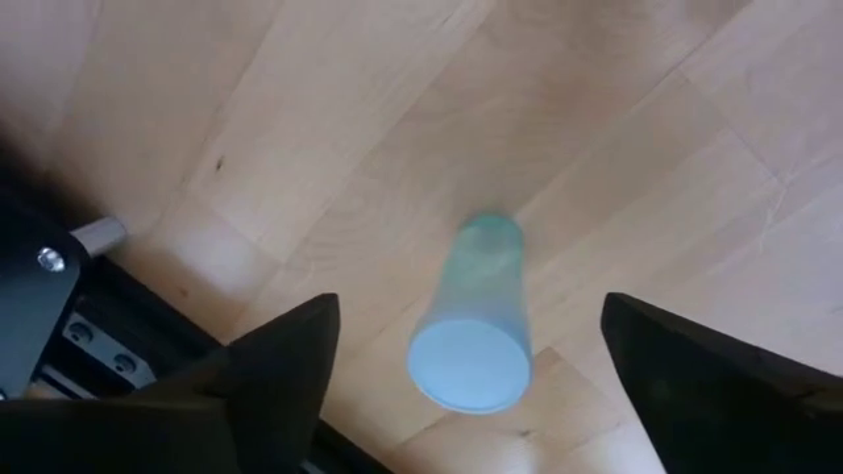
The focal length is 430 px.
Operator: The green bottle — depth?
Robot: 3.4 in
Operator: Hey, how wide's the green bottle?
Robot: 0.9 in
